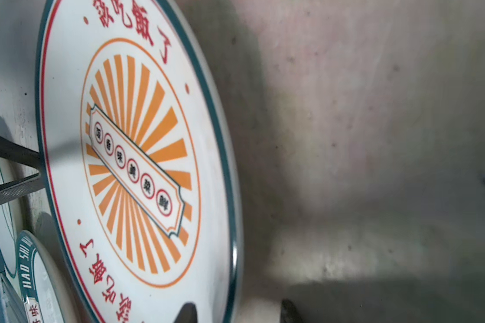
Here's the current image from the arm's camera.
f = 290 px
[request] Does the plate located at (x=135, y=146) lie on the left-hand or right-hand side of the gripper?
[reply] Left
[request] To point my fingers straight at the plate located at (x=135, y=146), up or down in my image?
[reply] Up
